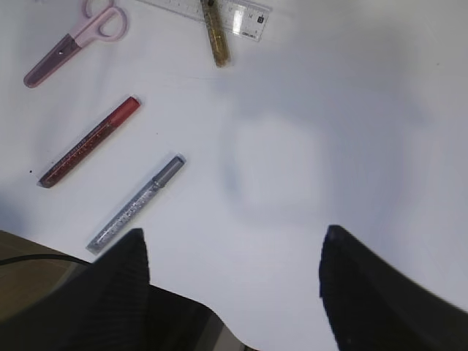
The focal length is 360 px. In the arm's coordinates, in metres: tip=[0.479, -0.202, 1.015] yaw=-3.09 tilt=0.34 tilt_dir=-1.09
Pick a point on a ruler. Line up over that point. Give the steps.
Ruler: pixel (244, 17)
Going straight down, the gripper lands at: (262, 161)
Offset right in the image: about -0.018 m
Offset up in the image: about 0.133 m
Image right, in the arm's axes = (cos(yaw), sin(yaw)) = (cos(-3.09), sin(-3.09)) = (-0.999, -0.052)
Image up, in the arm's axes = (-sin(yaw), cos(yaw)) = (0.052, -0.999)
Move = offset right * image right + offset up * image up = -0.018 * (-0.999, -0.052) + 0.133 * (0.052, -0.999) = (0.025, -0.132) m
New position = tip + move = (0.479, -0.202) + (0.025, -0.132) = (0.504, -0.334) m
Distance to move = sqrt(0.025^2 + (-0.132)^2) = 0.134 m
Already lined up (within 0.02 m)? 0.134 >= 0.02, so no
